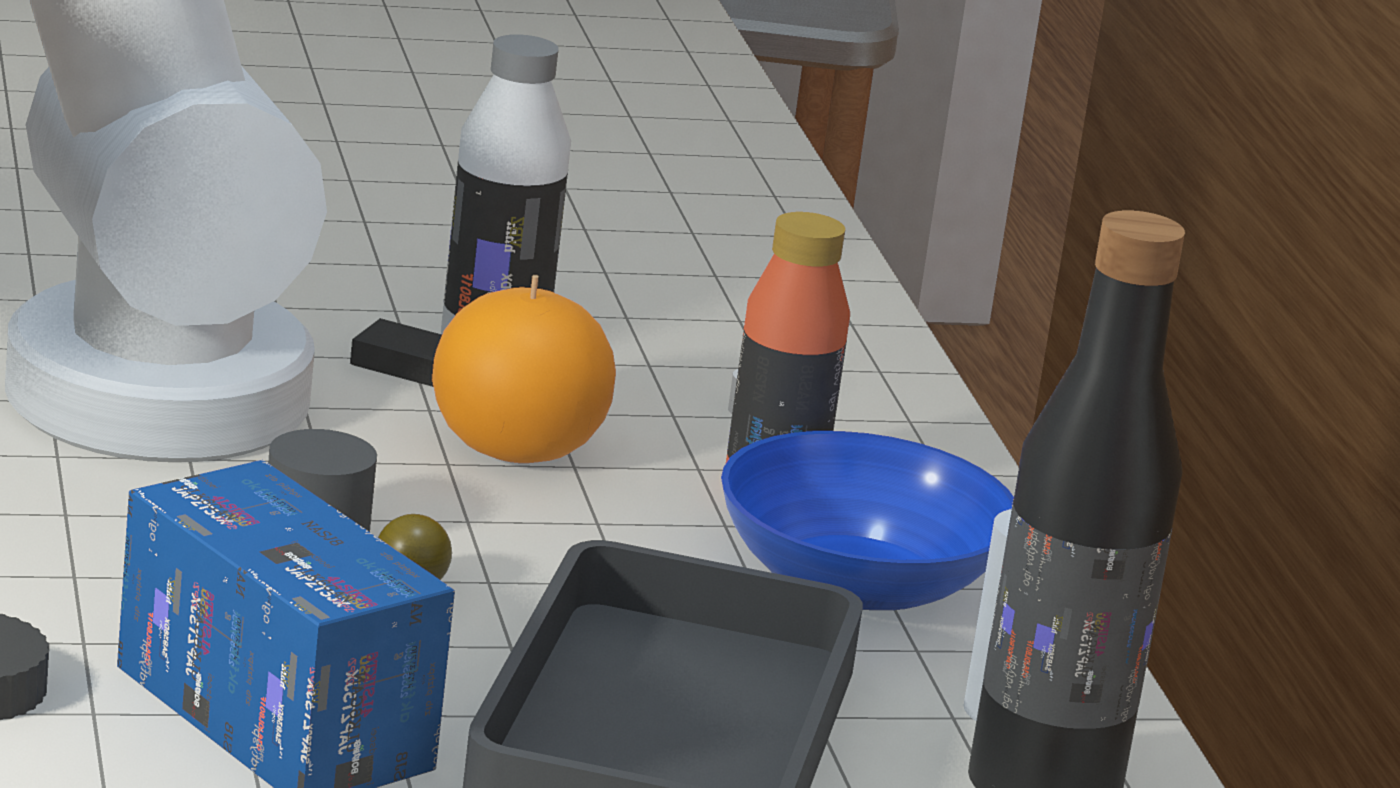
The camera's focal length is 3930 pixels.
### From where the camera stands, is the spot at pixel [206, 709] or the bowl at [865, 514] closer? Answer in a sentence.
The spot at pixel [206, 709] sits closer.

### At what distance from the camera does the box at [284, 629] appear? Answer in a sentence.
The box at [284, 629] sits about 4.6 ft away.

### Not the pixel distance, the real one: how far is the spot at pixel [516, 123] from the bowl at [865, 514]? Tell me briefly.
~0.8 ft

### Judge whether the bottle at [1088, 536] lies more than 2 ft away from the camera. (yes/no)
yes

